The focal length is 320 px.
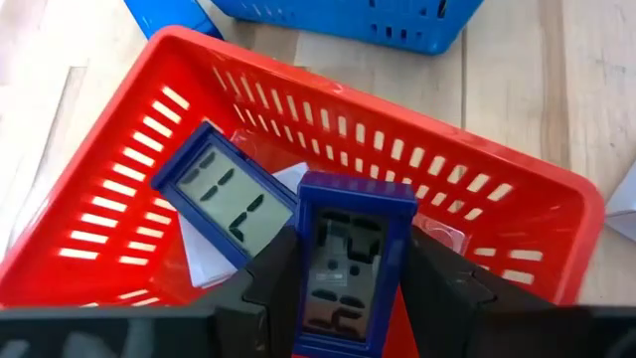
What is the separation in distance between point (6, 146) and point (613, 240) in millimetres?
313

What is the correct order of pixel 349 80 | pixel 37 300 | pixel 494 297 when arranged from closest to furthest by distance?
pixel 494 297 → pixel 37 300 → pixel 349 80

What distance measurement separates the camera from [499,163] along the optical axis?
0.296 ft

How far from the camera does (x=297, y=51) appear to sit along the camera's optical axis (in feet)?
0.568

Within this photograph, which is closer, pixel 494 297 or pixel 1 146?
pixel 494 297

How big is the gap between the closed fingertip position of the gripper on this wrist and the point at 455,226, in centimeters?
5.4

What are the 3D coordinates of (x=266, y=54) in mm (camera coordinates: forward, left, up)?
(176, 30, 70)

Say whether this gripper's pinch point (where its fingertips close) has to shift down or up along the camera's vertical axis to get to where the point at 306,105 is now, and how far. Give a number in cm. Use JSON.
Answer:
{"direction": "up", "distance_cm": 4.6}

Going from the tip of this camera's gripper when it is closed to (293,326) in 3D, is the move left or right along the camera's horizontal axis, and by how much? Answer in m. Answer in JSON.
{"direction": "left", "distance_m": 0.017}

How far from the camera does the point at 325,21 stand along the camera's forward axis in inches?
6.26

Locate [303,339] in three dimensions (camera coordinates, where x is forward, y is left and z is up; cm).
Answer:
(9.8, 0.5, -4.8)

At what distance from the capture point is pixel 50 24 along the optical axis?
209 mm

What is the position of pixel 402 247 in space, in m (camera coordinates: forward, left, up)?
(0.091, -0.023, -0.018)

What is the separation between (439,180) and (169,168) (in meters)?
0.104

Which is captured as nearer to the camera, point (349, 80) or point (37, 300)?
point (37, 300)

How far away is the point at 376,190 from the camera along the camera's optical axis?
0.288 feet

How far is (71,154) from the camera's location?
18.1cm

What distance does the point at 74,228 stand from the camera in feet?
0.371

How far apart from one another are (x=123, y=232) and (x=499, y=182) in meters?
0.141

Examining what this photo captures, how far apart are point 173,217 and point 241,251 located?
0.181ft

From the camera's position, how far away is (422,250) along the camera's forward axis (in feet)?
0.273

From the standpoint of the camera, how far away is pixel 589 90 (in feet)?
0.470

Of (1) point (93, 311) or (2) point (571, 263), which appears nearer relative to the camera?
(1) point (93, 311)

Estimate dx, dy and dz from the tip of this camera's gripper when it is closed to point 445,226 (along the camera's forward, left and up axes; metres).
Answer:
(0.028, -0.043, 0.000)

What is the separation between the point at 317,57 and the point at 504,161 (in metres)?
0.115

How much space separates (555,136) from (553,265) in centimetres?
8.0

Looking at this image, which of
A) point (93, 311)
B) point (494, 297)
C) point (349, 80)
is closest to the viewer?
point (93, 311)
